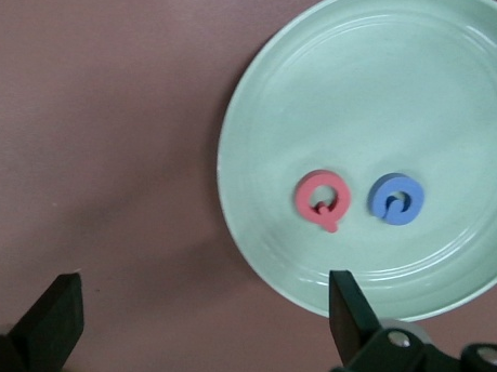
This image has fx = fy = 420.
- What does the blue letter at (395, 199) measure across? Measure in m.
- It measures about 0.033 metres.
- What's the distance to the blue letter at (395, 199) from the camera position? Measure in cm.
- 25.3 centimetres, roughly.
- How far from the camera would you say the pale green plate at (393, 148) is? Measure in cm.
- Depth: 25.3 centimetres.
